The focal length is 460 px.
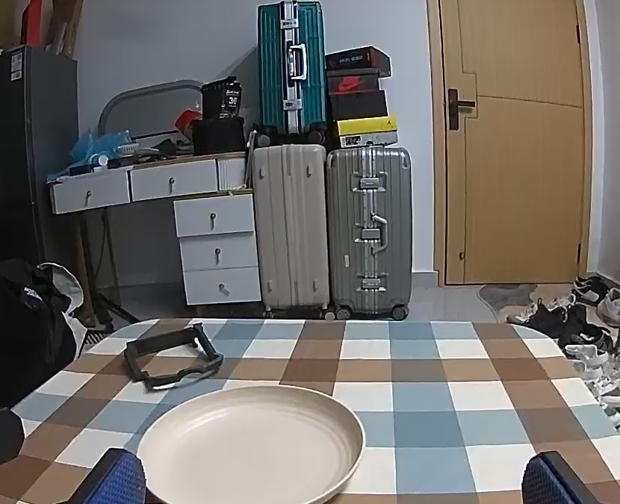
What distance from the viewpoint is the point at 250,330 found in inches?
27.23

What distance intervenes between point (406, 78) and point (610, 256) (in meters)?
1.462

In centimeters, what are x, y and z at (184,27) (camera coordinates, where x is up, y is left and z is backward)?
(122.7, 67.2, -219.2)

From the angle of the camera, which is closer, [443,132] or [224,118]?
[224,118]

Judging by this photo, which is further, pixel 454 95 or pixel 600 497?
pixel 454 95

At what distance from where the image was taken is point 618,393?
107.5 centimetres

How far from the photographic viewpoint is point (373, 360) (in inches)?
22.03

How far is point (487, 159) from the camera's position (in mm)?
2269

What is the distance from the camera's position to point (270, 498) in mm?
314

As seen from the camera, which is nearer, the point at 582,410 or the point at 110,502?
the point at 110,502

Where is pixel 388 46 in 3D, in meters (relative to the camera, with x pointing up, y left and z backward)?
(1.073, -0.384, -2.179)

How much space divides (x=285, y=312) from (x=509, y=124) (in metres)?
1.519

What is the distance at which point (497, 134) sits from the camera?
223.8 cm

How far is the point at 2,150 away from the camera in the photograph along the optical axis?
1816 millimetres

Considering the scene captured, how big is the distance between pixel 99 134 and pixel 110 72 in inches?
14.75

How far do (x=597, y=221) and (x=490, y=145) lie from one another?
0.779m

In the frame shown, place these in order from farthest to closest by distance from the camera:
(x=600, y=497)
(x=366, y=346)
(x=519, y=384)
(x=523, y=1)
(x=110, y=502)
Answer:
(x=523, y=1)
(x=366, y=346)
(x=519, y=384)
(x=600, y=497)
(x=110, y=502)

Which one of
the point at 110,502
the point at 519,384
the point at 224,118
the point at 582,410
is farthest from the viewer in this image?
the point at 224,118

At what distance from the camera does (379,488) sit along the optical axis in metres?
0.322

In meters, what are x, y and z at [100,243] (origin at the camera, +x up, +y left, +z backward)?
(0.079, 1.145, -2.338)

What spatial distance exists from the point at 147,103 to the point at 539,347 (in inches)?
88.00

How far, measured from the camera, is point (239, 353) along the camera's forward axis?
1.993 feet

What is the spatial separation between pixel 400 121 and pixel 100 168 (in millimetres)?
1463
